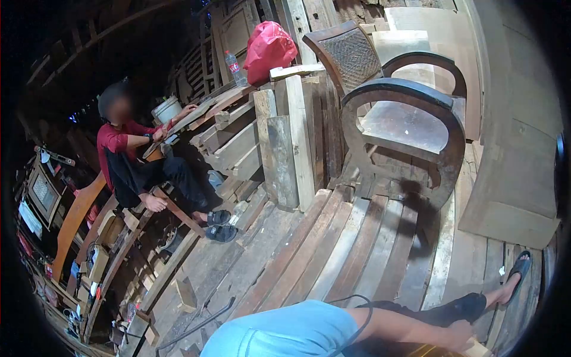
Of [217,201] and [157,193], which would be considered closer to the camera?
[157,193]

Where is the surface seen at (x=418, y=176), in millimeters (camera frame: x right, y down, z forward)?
(738, -2, 863)

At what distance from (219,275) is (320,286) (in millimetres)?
637

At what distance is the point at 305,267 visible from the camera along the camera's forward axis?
2.229 feet

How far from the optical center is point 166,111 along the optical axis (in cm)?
136.6

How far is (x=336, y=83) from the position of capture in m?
0.672

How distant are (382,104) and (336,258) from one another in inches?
31.21

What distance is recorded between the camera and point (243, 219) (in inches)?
44.68

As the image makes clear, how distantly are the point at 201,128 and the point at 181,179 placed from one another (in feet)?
1.337

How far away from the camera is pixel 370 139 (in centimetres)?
74.6

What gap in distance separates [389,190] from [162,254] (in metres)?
1.696

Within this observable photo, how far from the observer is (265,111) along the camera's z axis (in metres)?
0.973

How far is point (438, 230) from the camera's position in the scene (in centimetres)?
61.8

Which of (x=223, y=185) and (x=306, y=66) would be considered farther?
(x=223, y=185)

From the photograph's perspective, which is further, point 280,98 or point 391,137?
point 280,98

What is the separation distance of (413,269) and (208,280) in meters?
1.108

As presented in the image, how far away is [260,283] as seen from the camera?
0.698 metres

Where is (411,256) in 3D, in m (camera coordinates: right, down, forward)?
(0.530, 0.345, 0.612)

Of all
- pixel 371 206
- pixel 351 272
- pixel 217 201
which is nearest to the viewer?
pixel 351 272

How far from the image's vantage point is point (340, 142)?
1.050 meters

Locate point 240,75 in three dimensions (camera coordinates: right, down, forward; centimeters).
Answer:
(-38.1, -78.1, 121.7)

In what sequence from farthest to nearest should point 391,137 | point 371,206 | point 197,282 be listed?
point 197,282 → point 371,206 → point 391,137

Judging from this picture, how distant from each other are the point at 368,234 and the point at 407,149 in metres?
0.374
